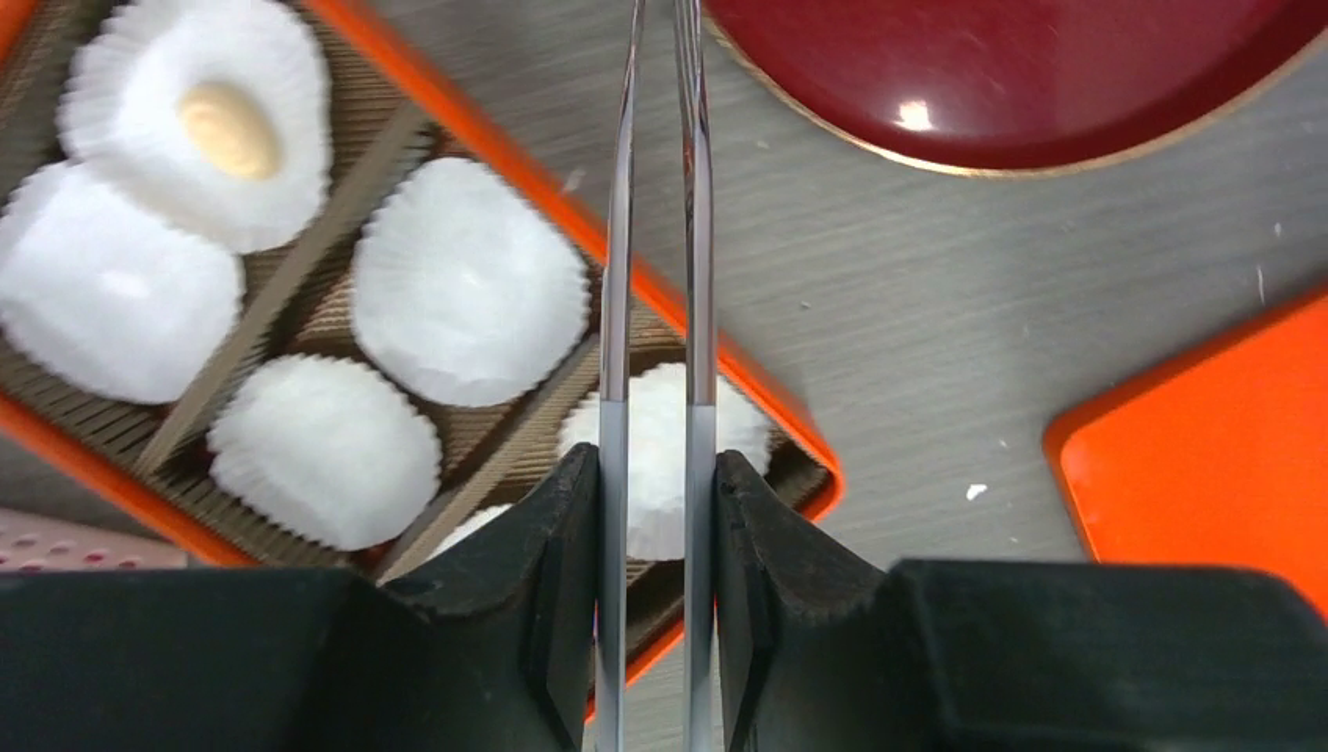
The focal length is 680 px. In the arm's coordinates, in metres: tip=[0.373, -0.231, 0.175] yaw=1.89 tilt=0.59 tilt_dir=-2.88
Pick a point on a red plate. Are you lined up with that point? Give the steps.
Red plate: at (974, 86)
Going straight down, the gripper lands at: (644, 328)
Offset right in the picture ~ 0.132 m
Offset up in the picture ~ 0.097 m
Picture right, in the arm's axes = (cos(yaw), sin(yaw)) = (cos(1.89), sin(1.89)) = (-0.314, 0.949)
Picture up, in the arm's axes = (-sin(yaw), cos(yaw)) = (-0.949, -0.314)
Move = offset right * picture right + offset up * picture up = 0.132 * (-0.314, 0.949) + 0.097 * (-0.949, -0.314) = (-0.134, 0.095) m
Goal = tip + move = (0.373, -0.231) + (-0.134, 0.095) = (0.239, -0.136) m
Distance to move = sqrt((-0.134)**2 + 0.095**2) = 0.164 m
Lined up (within 0.02 m)? 0.164 >= 0.02, so no
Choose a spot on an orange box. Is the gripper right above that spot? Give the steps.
Orange box: at (140, 505)
Going straight down, the gripper lands at: (644, 328)
Offset right in the picture ~ -0.198 m
Offset up in the picture ~ -0.062 m
Picture right, in the arm's axes = (cos(yaw), sin(yaw)) = (cos(1.89), sin(1.89)) = (-0.314, 0.949)
Picture up, in the arm's axes = (-sin(yaw), cos(yaw)) = (-0.949, -0.314)
Move = offset right * picture right + offset up * picture up = -0.198 * (-0.314, 0.949) + (-0.062) * (-0.949, -0.314) = (0.121, -0.168) m
Goal = tip + move = (0.373, -0.231) + (0.121, -0.168) = (0.494, -0.399) m
Distance to move = sqrt(0.121**2 + (-0.168)**2) = 0.207 m
Lined up (within 0.02 m)? 0.207 >= 0.02, so no
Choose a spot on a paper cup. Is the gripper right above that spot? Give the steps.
Paper cup: at (122, 290)
Going straight down, the gripper lands at: (644, 328)
Offset right in the picture ~ -0.220 m
Offset up in the picture ~ 0.016 m
Picture right, in the arm's axes = (cos(yaw), sin(yaw)) = (cos(1.89), sin(1.89)) = (-0.314, 0.949)
Picture up, in the arm's axes = (-sin(yaw), cos(yaw)) = (-0.949, -0.314)
Move = offset right * picture right + offset up * picture up = -0.220 * (-0.314, 0.949) + 0.016 * (-0.949, -0.314) = (0.054, -0.214) m
Goal = tip + move = (0.373, -0.231) + (0.054, -0.214) = (0.427, -0.445) m
Distance to move = sqrt(0.054**2 + (-0.214)**2) = 0.221 m
Lined up (within 0.02 m)? 0.221 >= 0.02, so no
